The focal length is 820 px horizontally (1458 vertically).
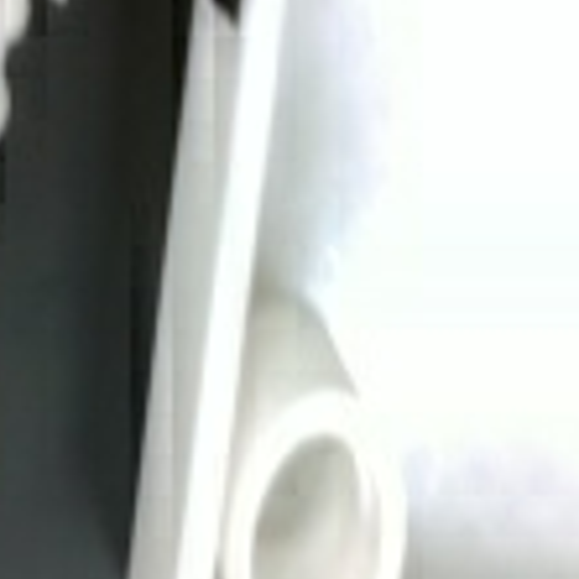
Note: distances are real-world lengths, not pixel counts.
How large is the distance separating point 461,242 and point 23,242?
0.093 metres

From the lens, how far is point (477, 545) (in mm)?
199

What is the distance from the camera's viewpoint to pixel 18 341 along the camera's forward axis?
152 millimetres

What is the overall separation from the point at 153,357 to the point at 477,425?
75 millimetres

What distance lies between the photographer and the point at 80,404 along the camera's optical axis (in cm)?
15.9

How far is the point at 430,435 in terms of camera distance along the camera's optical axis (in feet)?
0.621

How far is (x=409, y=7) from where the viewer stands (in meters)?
0.170

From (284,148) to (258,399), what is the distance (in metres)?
0.032

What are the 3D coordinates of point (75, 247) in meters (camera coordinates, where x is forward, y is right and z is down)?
(0.153, -0.041, -0.004)

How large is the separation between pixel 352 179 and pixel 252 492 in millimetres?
47

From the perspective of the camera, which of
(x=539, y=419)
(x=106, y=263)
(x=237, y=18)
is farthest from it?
(x=539, y=419)

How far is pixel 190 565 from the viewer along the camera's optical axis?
0.140 meters

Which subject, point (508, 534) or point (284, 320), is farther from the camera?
point (508, 534)

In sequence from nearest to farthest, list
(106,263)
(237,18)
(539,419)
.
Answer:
(237,18) < (106,263) < (539,419)

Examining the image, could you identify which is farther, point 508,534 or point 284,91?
point 508,534

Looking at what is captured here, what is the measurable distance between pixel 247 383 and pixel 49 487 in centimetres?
4.2

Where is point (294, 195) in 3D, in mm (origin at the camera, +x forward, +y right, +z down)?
(168, 1, -11)

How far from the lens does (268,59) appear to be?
0.440ft

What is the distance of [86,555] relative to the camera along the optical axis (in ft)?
0.542

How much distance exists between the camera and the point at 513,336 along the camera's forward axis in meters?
0.192

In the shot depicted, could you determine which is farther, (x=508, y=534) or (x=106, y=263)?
(x=508, y=534)

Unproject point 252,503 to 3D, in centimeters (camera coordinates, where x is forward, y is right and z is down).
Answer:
(14.3, -0.6, 2.1)

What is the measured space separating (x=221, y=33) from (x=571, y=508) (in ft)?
0.374
